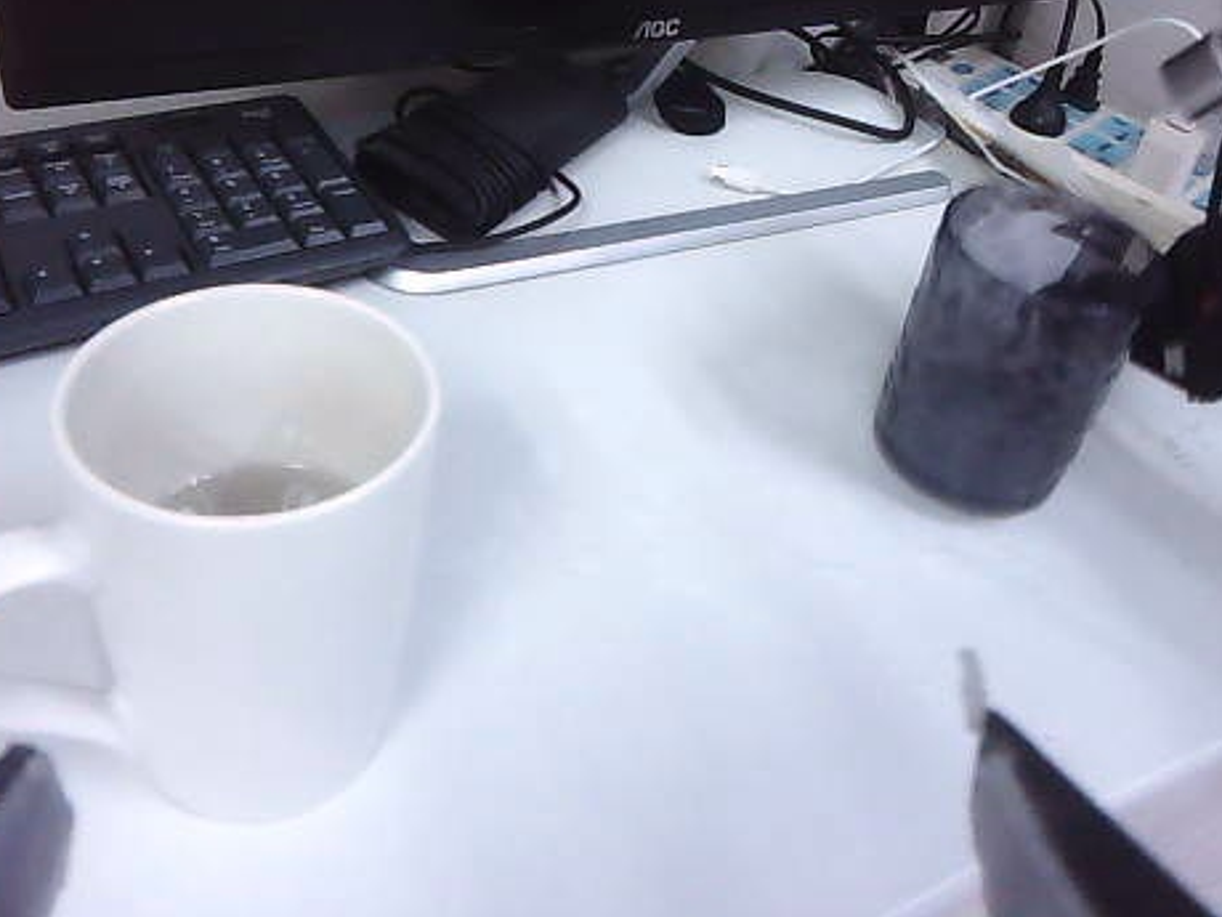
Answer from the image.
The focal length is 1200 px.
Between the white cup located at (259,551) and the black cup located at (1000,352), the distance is 0.251 m.
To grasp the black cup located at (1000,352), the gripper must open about 0.071 m.
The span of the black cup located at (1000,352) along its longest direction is 0.119 m.
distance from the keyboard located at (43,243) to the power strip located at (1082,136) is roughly 0.609 m
